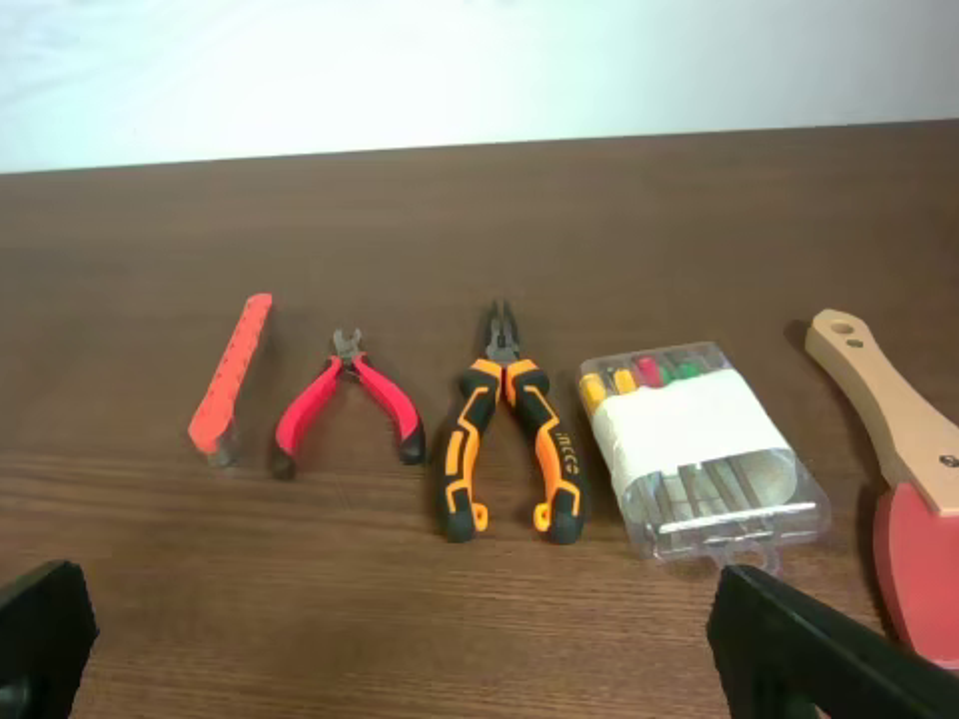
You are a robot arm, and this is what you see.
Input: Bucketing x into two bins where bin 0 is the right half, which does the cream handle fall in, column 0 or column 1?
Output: column 0
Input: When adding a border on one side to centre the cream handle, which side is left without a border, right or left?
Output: left
